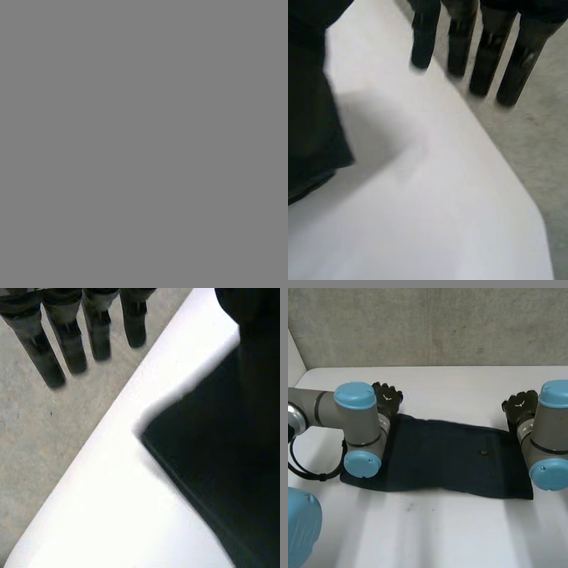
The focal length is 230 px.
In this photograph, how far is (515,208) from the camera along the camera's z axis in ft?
1.754

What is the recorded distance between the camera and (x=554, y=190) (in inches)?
23.06

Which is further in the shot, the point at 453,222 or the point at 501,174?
the point at 501,174

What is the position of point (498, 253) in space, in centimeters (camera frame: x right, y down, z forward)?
(13.2, 21.3, 43.3)

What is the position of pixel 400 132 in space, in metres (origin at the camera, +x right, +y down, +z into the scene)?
(-0.045, -0.012, 0.376)

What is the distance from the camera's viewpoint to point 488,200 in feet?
1.571

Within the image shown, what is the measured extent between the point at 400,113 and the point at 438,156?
0.105m

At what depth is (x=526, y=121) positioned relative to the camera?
1.823 feet

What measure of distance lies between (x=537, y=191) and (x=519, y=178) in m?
0.054

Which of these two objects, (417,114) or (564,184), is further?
(564,184)

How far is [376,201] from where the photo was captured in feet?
0.995

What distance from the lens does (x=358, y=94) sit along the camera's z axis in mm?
338

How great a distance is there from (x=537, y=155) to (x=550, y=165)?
0.040 meters

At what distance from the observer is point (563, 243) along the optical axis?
2.038 ft

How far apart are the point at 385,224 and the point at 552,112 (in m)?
0.445

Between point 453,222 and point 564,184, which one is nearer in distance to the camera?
point 453,222

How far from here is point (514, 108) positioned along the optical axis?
555 mm

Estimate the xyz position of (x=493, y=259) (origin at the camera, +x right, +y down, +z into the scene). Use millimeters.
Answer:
(117, 214, 416)

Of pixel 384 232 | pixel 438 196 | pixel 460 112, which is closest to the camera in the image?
pixel 384 232

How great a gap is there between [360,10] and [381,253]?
406 mm

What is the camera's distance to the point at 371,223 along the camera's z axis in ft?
0.945

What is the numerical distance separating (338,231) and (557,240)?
60.3cm

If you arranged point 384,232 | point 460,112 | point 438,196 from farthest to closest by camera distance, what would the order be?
point 460,112 > point 438,196 > point 384,232
